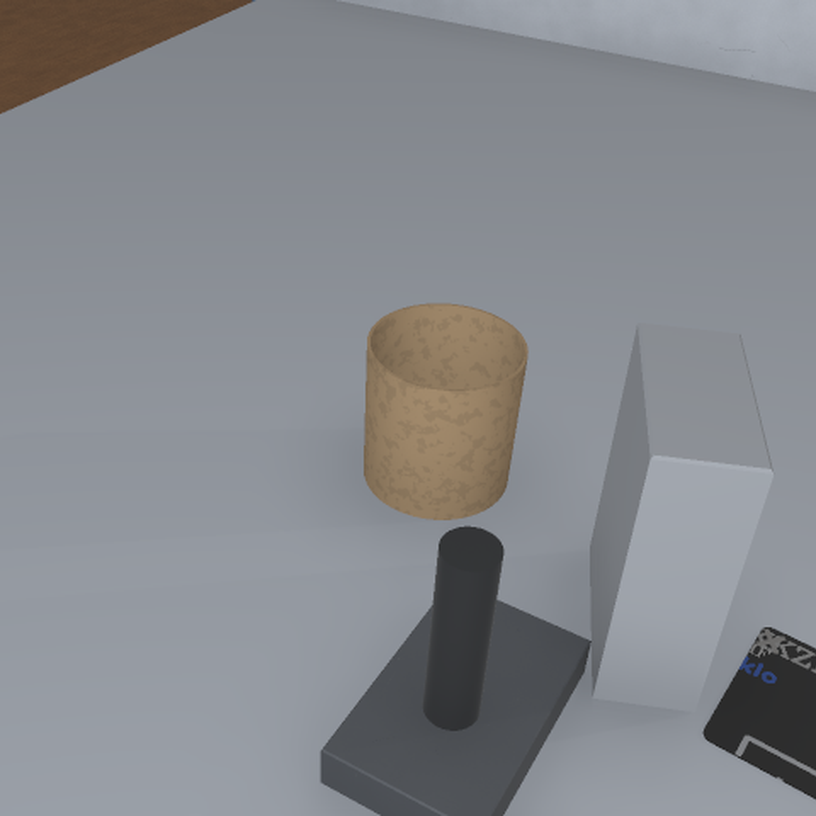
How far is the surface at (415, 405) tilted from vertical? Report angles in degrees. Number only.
1
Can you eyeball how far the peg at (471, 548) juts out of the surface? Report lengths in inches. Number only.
2.3
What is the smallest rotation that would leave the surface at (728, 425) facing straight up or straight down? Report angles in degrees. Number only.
0
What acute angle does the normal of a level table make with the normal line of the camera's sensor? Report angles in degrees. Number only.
54
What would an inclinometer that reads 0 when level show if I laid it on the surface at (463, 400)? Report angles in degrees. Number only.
90
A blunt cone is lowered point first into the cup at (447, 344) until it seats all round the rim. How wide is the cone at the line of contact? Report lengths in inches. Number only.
2.1
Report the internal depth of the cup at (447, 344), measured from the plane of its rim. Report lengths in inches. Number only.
1.9
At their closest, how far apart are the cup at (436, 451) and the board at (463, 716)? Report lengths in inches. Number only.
1.7
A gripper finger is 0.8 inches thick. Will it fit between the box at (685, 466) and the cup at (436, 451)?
yes
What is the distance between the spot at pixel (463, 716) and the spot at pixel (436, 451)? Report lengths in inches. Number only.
4.0
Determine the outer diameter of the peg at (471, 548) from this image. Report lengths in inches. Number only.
0.6
